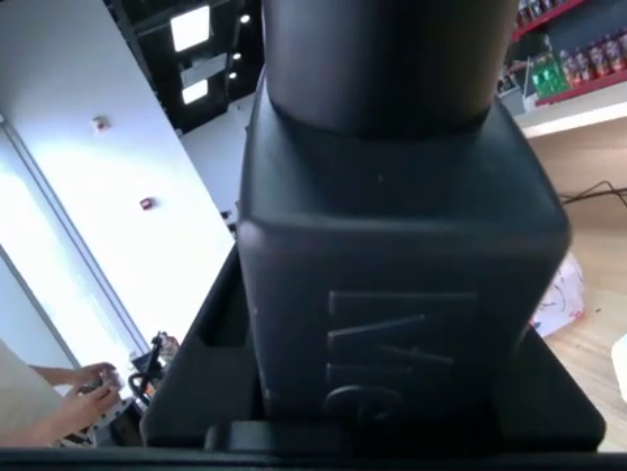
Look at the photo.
Question: What's the 3D distance the spot at pixel (x=183, y=288) to the spot at pixel (x=466, y=369)? (Unit: metres)
Answer: 3.21 metres.

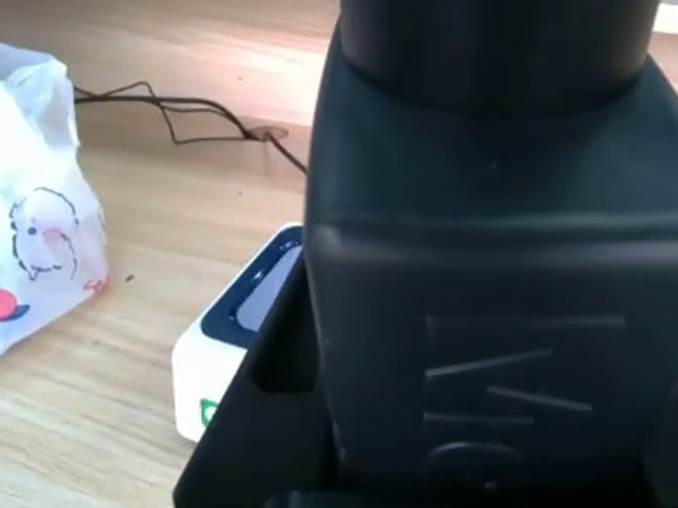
Question: What's the 3D distance the black pump bottle at (x=508, y=277) to the spot at pixel (x=226, y=298)? (Unit: metres)
Answer: 0.26 metres.

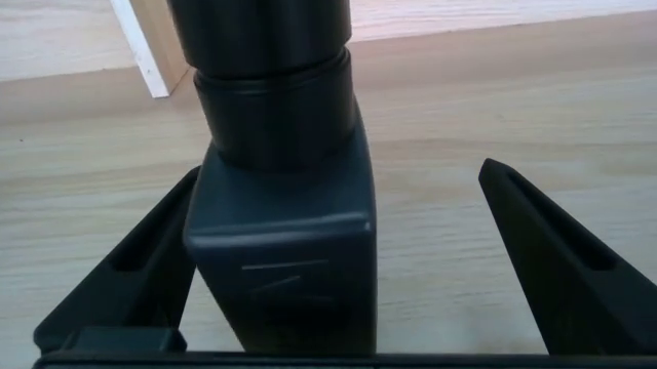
Question: What's the 3D distance the dark bottle at (x=282, y=236) to the spot at pixel (x=104, y=74)? (Unit: metres)
Answer: 0.49 metres.

